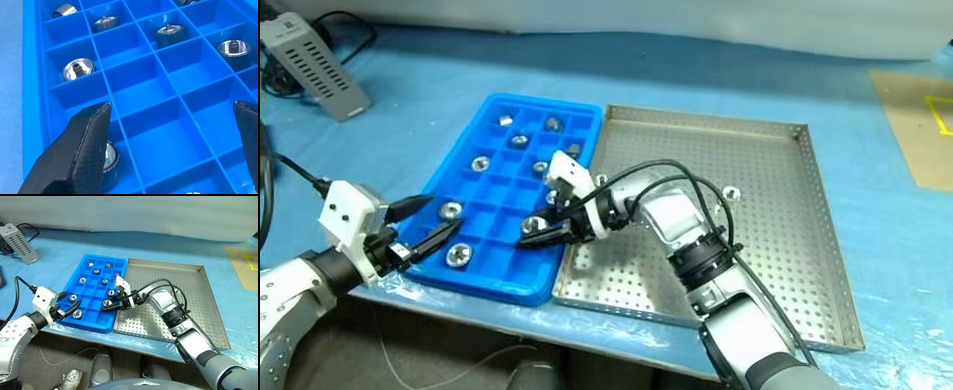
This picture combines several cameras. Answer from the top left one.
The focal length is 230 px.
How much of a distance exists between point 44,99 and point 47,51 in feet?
0.247

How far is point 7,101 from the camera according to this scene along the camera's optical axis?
265 millimetres

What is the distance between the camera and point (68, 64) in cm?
24.0

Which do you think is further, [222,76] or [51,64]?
[51,64]

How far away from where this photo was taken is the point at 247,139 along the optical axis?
9.0 cm

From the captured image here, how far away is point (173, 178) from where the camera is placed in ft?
0.493

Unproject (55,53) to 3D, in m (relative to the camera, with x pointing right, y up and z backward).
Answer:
(-0.078, 0.046, -0.249)

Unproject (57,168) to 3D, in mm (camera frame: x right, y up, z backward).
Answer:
(-19, -20, -65)

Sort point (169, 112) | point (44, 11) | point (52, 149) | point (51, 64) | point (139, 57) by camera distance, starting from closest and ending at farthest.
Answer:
point (52, 149) → point (169, 112) → point (139, 57) → point (51, 64) → point (44, 11)

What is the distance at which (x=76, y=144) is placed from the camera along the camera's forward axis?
7.1 centimetres

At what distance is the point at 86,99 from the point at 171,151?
0.098 metres

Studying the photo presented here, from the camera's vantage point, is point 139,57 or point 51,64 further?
point 51,64

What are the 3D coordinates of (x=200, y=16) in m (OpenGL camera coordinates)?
(0.085, 0.097, -0.266)

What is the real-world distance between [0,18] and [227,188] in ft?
1.353

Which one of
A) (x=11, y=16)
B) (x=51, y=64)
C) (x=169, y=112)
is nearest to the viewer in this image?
(x=169, y=112)

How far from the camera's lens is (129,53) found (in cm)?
26.9

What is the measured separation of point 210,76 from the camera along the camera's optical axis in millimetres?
225

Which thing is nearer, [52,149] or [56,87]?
[52,149]

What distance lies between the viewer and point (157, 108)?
186 millimetres

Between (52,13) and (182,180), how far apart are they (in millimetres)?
267

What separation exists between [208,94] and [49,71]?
15.2 cm

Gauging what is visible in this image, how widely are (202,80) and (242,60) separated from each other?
0.042 metres

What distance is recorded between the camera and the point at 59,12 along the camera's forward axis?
294mm
